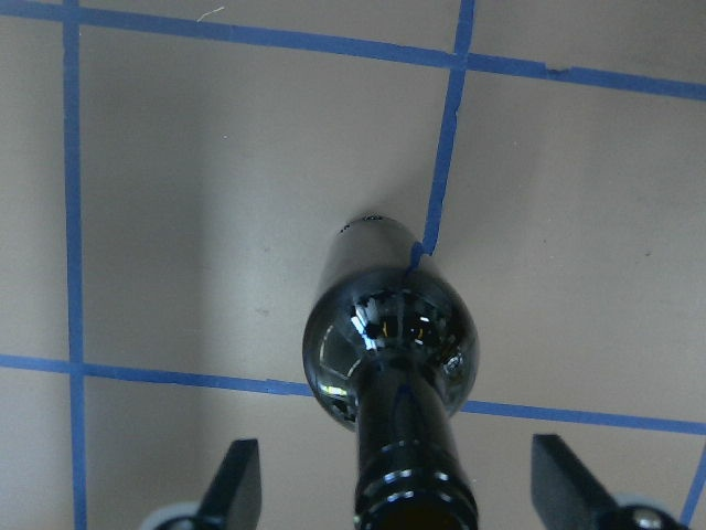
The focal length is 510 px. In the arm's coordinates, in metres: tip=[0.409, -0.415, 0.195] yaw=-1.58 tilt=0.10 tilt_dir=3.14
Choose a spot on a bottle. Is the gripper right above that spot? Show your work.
Bottle: at (392, 332)
Spot straight below the gripper: (372, 286)
Error right in the image ≈ 0.002 m
Error up in the image ≈ 0.028 m (measured parallel to the ground, though from here the point appears below the landing spot)
Image right, in the arm's axes = (cos(yaw), sin(yaw)) = (cos(-1.58), sin(-1.58)) = (-0.009, -1.000)
Image up, in the arm's axes = (-sin(yaw), cos(yaw)) = (1.000, -0.009)
Move = error right * image right + error up * image up = 0.002 * (-0.009, -1.000) + 0.028 * (1.000, -0.009) = (0.028, -0.002) m
Goal = tip + move = (0.409, -0.415) + (0.028, -0.002) = (0.437, -0.417) m
Length of the move = sqrt(0.028^2 + (-0.002)^2) = 0.028 m
Lined up (within 0.02 m)? 0.028 >= 0.02, so no
